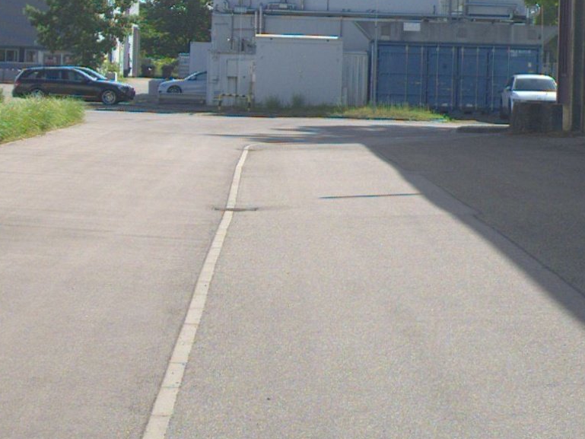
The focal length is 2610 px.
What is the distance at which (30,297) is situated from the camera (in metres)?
16.8

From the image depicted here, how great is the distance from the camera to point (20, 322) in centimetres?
1535

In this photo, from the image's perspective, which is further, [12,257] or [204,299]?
[12,257]

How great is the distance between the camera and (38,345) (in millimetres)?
14189

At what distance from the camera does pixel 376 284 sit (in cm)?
1858

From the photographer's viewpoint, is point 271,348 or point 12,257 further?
point 12,257

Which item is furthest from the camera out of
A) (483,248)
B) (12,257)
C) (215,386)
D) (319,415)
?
(483,248)

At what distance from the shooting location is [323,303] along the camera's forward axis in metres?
17.1

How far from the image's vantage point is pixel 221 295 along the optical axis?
17703mm

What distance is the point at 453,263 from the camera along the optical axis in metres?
20.4

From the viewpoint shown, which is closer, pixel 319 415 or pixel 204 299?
pixel 319 415

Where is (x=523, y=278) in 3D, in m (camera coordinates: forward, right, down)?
(18.76, 1.67, 0.42)

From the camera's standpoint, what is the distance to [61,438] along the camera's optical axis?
36.2 ft

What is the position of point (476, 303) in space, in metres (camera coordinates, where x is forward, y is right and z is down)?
(17.02, 1.20, 0.55)

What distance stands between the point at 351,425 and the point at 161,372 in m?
1.98

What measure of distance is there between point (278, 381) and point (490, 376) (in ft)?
3.49

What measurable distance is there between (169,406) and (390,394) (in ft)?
3.65

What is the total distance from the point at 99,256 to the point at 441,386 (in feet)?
26.9

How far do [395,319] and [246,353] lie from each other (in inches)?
75.7

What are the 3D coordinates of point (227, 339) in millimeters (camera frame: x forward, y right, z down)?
(15032, -377, 688)

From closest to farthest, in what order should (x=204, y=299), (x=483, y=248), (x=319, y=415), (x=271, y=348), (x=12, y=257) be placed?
(x=319, y=415) → (x=271, y=348) → (x=204, y=299) → (x=12, y=257) → (x=483, y=248)

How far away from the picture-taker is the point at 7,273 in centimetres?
1848

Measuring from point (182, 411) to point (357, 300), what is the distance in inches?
221
